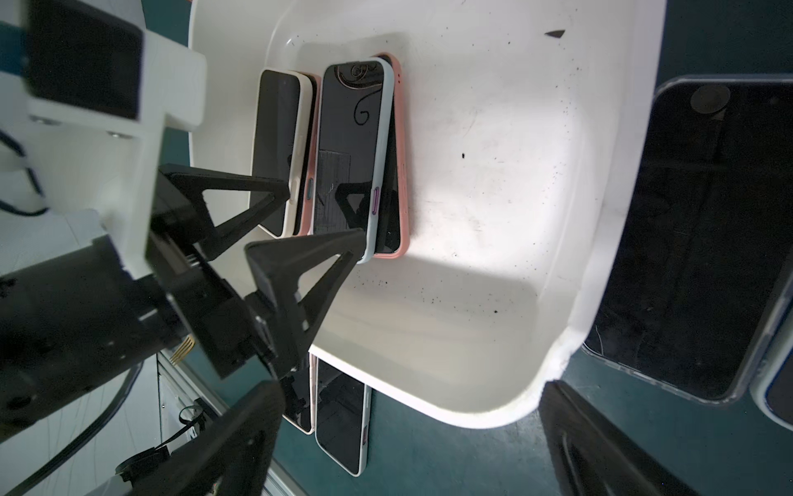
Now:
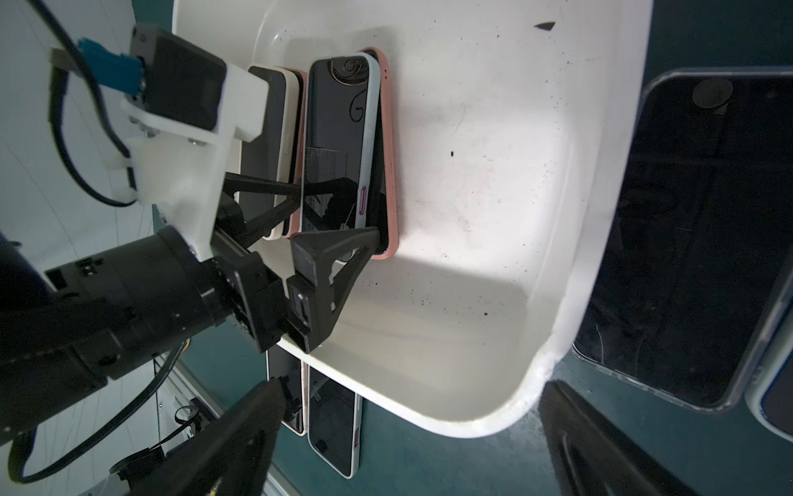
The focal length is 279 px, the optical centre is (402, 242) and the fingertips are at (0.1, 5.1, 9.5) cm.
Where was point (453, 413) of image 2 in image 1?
[467, 404]
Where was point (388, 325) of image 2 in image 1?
[398, 322]
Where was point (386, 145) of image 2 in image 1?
[399, 147]
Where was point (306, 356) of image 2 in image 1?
[318, 352]
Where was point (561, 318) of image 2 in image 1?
[577, 310]
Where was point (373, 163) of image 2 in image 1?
[386, 164]
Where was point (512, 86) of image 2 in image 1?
[523, 91]
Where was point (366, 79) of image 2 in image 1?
[377, 84]
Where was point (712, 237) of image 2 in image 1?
[714, 237]
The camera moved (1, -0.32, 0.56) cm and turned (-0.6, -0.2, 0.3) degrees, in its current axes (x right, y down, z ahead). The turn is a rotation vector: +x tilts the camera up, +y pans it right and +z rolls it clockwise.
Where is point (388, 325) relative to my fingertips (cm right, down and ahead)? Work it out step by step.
Same point in image 1: (398, 322)
Lens distortion: small, but non-square pixels can throw off triangulation
Depth by eye ≈ 22.5 cm
Right of the camera ≈ -1.2 cm
Down from the camera ≈ 6.3 cm
From the fingertips = (right, down, depth) − fingertips = (-1.2, 6.3, 22.5) − (0.1, 5.1, 9.5) = (-1.3, 1.2, 13.0) cm
Between the fingers? no
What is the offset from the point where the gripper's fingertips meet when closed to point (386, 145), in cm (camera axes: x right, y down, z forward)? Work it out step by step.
Same point in image 1: (399, 147)
Lens distortion: small
With the camera's turn undone = (399, 147) rotated by (0.6, 0.2, -0.3) degrees = (399, 144)
Disparity in x = 399 − 386 = 13 px
Pixels from centre = 399 − 402 = -3 px
Depth = (focal length × move right − pixels from centre × move ahead) ÷ disparity = (279 × 1 − (-3) × 0.56) ÷ 13 = (279 − (-1.68)) ÷ 13 = 280.68 ÷ 13 = 21.6 cm
Right of the camera ≈ -1.3 cm
Down from the camera ≈ -7.0 cm
From the fingertips = (right, down, depth) − fingertips = (-1.3, -7.0, 21.6) − (0.1, 5.1, 9.5) = (-1.4, -12.1, 12.1) cm
Between the fingers? no
